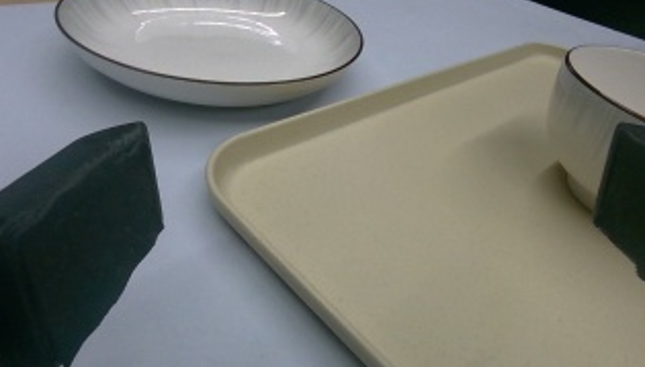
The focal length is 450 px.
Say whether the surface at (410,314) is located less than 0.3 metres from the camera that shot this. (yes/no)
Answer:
yes
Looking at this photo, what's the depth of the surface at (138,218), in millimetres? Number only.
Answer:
77
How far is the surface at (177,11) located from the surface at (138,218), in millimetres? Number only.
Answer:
285
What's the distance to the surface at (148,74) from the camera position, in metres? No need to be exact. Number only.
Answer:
0.21
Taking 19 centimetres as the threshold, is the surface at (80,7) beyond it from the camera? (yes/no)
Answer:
yes
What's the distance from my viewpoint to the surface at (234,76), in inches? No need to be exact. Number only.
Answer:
11
